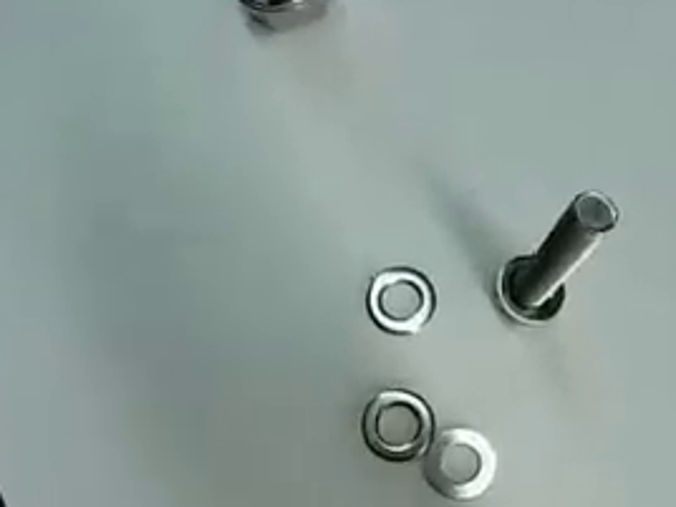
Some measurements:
**Question:** Looking at this photo, what's the depth of the washer at (392, 397) in cm? Format: JSON
**Answer:** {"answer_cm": 14.5}

**Question:** What width must the gripper clear to close on the washer at (392, 397) in cm? Format: JSON
**Answer:** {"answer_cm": 1.9}

